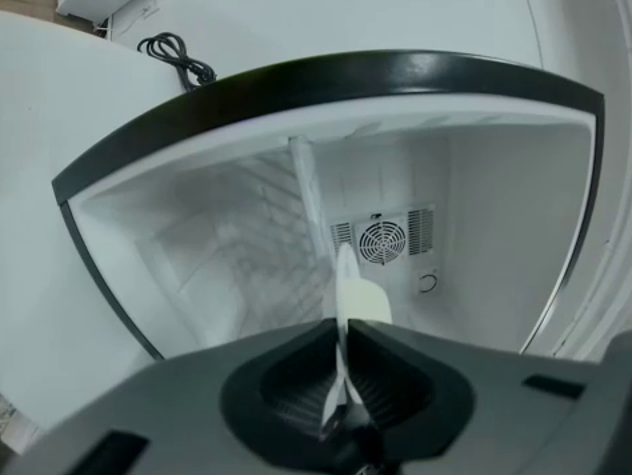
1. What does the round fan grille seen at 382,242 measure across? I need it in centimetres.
7.8
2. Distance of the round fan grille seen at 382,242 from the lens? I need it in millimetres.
325
